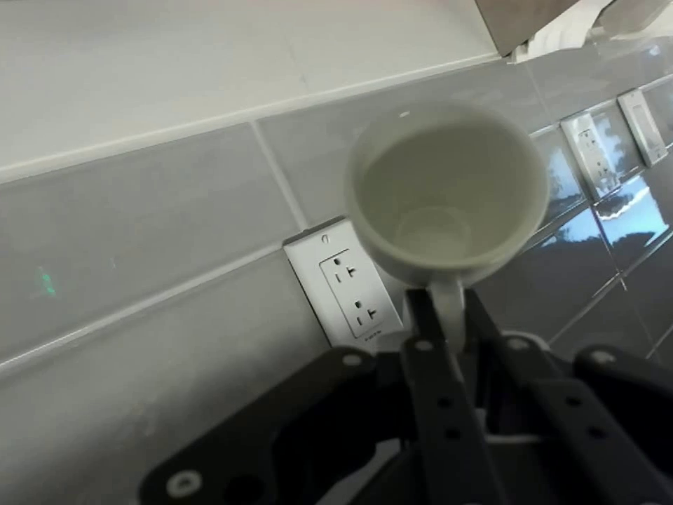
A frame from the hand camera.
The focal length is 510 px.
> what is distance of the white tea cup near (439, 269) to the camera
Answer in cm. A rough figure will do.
The depth is 15 cm.
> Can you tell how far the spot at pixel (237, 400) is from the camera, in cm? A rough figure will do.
38 cm.
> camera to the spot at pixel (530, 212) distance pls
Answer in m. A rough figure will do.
Somewhere near 0.15 m.
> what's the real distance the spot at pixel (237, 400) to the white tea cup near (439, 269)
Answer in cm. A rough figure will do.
Approximately 27 cm.
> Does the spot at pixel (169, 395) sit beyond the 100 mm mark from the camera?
Yep
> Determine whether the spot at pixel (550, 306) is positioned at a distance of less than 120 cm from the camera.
Yep
